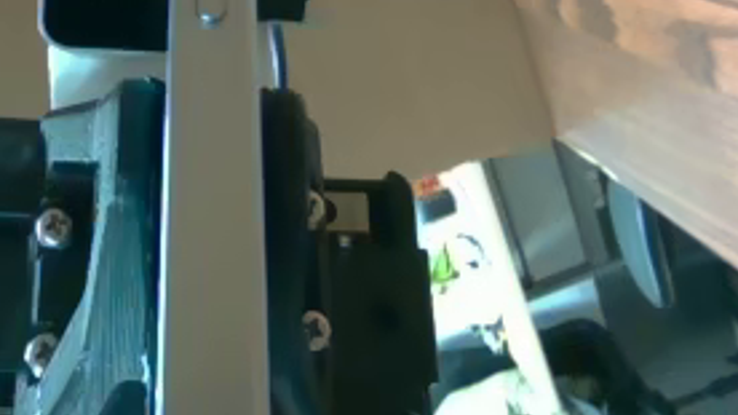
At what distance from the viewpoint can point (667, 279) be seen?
53.48 inches

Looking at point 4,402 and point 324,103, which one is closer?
point 4,402

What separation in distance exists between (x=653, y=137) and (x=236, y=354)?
0.630 m

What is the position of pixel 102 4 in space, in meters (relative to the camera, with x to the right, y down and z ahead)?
(-0.056, -0.042, 0.173)

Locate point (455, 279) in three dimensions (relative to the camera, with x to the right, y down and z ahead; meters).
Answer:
(0.194, 0.167, 2.194)

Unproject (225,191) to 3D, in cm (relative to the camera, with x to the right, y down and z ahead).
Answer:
(-1.3, -0.1, 7.6)

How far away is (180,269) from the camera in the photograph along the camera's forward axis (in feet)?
0.237

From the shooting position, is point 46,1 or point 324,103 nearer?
point 46,1

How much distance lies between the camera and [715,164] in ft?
1.934

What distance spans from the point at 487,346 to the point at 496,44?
4.881 feet

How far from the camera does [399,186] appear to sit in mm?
190

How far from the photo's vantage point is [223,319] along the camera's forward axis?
0.232 ft

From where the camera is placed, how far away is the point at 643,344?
95.18 inches

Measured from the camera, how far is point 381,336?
179mm

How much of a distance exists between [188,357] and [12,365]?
0.349ft

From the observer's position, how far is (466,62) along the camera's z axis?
83.6 cm

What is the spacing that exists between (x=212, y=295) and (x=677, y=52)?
1.783 ft

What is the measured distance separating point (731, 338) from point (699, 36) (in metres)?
2.117

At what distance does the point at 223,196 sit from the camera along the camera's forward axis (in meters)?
0.076

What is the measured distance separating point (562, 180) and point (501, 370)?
1.597 feet
